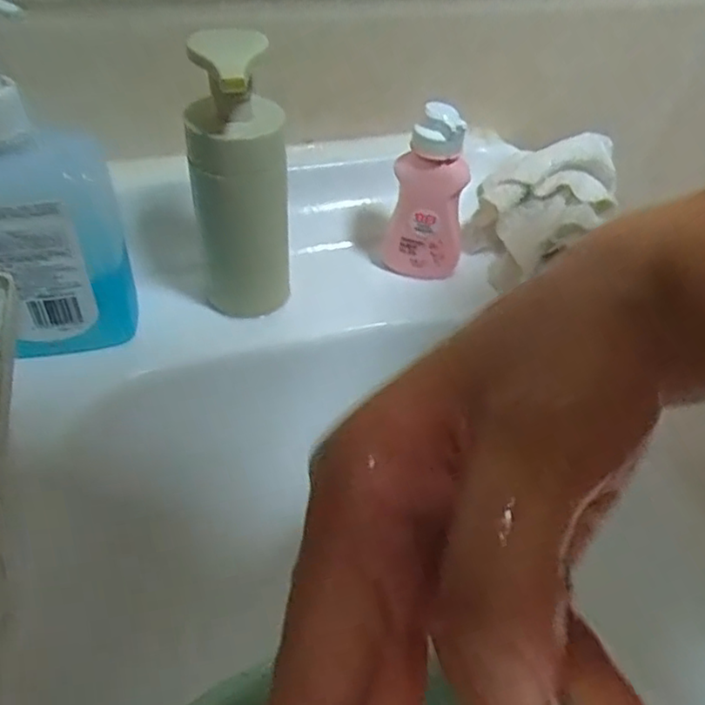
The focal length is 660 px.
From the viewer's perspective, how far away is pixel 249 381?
0.39m

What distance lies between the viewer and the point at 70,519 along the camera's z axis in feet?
1.18

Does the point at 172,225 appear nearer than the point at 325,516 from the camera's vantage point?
No

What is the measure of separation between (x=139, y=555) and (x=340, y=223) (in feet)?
0.82

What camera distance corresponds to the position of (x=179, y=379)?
0.38 m

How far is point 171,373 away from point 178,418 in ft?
0.09

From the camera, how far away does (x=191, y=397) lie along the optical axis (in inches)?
15.06

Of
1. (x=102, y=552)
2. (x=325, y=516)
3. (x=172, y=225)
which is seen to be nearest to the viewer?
(x=325, y=516)

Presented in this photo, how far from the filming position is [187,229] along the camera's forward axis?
1.493 feet

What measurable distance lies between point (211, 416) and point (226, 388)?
18 mm

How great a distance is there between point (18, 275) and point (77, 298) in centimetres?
3.0

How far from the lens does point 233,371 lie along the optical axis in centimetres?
39.2

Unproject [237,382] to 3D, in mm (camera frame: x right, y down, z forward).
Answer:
(-68, 18, 392)

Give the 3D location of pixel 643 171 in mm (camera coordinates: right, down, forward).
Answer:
(235, -146, 533)

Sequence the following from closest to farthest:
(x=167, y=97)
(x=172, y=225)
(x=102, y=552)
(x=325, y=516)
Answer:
(x=325, y=516)
(x=102, y=552)
(x=167, y=97)
(x=172, y=225)

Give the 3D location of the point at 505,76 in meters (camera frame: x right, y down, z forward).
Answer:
(0.106, -0.192, 0.459)

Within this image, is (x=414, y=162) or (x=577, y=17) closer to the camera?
(x=414, y=162)

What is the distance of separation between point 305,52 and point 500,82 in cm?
14.2

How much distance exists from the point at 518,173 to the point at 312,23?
0.526ft

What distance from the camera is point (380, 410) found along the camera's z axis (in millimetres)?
153

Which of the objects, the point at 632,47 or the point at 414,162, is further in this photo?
the point at 632,47

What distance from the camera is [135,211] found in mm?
427

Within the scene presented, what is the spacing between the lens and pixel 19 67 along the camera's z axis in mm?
389
